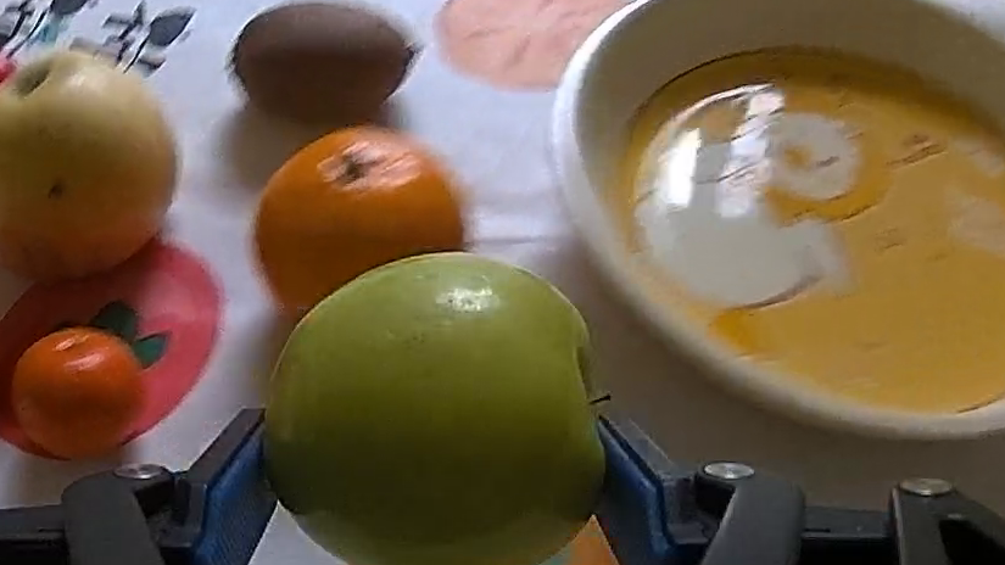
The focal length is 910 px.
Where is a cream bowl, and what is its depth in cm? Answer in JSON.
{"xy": [708, 17], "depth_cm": 32.2}
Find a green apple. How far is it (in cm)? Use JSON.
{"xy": [430, 424], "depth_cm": 11.1}
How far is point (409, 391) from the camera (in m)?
0.112
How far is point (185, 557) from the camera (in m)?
0.094
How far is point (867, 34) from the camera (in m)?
0.321
